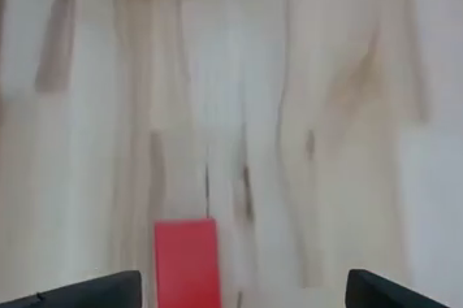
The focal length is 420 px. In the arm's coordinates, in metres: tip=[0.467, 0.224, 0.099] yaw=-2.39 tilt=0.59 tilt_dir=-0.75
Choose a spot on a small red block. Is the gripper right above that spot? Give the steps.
Small red block: pixel (186, 281)
Where the gripper would land: (237, 304)
Error right in the image: about -0.024 m
Error up in the image: about 0.010 m
Image right, in the arm's axes = (cos(yaw), sin(yaw)) = (cos(-2.39), sin(-2.39)) = (-0.731, -0.683)
Image up, in the arm's axes = (-sin(yaw), cos(yaw)) = (0.683, -0.731)
Move = error right * image right + error up * image up = -0.024 * (-0.731, -0.683) + 0.010 * (0.683, -0.731) = (0.024, 0.009) m
New position = tip + move = (0.467, 0.224) + (0.024, 0.009) = (0.491, 0.233) m
Length of the move = sqrt(0.024^2 + 0.009^2) = 0.026 m
Lined up (within 0.02 m)? 0.026 >= 0.02, so no
